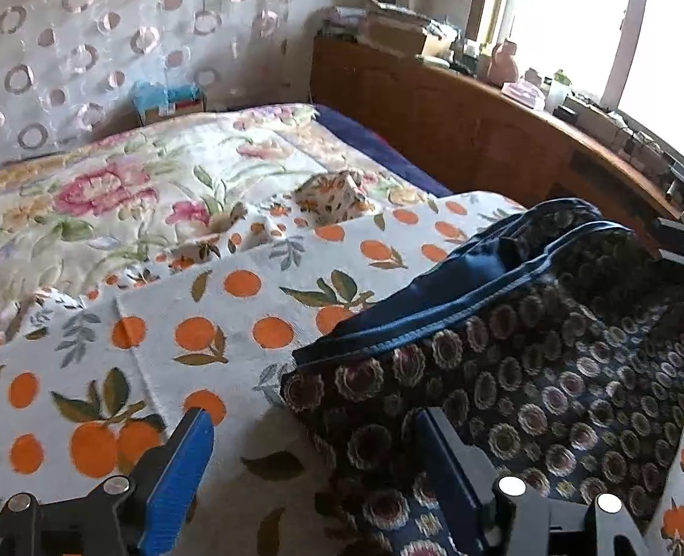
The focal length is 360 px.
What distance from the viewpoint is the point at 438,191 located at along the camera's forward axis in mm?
924

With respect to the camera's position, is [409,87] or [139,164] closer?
[139,164]

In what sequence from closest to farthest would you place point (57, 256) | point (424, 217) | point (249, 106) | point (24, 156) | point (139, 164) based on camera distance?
point (424, 217)
point (57, 256)
point (139, 164)
point (24, 156)
point (249, 106)

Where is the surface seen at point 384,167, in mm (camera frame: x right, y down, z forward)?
(119, -304, 961)

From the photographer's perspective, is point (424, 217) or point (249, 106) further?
point (249, 106)

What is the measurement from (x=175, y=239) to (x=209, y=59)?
142.8 centimetres

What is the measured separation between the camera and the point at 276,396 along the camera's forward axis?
0.485 feet

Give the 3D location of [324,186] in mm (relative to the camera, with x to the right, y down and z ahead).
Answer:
(-34, -187, 730)

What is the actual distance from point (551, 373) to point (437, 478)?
0.104 metres

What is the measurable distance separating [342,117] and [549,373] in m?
1.226

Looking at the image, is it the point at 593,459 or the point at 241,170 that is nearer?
the point at 593,459

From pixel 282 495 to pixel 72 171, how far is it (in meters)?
1.037

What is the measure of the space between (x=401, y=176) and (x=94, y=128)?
4.814ft

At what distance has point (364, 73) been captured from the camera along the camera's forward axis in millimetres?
1609

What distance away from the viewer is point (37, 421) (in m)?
0.111

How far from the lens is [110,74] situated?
4.085 ft

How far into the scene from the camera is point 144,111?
1.345 metres

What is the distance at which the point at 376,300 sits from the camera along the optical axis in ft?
0.647

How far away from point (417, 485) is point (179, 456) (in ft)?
0.269

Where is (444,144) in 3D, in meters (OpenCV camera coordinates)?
(0.438, -0.575, 1.430)

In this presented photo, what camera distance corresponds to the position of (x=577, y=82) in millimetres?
1230

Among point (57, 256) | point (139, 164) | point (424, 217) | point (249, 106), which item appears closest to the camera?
point (424, 217)

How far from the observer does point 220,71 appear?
5.179 ft
